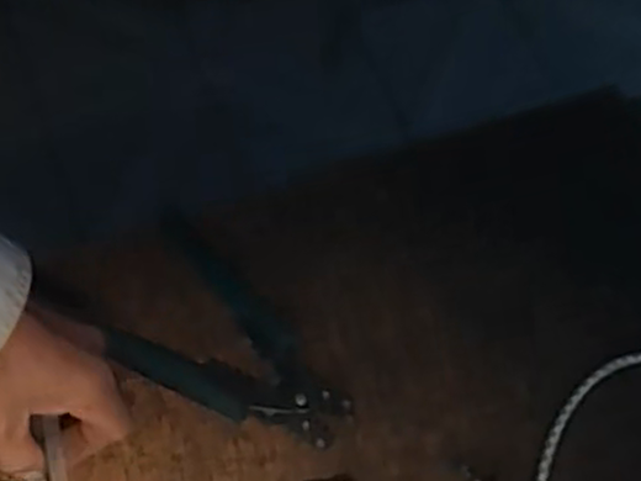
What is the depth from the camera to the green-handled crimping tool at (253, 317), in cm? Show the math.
Edge pixels: (111, 327), (324, 447)
Actual span across the view ≈ 15.0 cm
Span in pixels = √((324 − 111)² + (447 − 327)²) = 244 px
Focal length ≈ 870 px
Distance = focal length × actual span ÷ span in pixels = 870 × 15.0 ÷ 244 = 53.5 cm
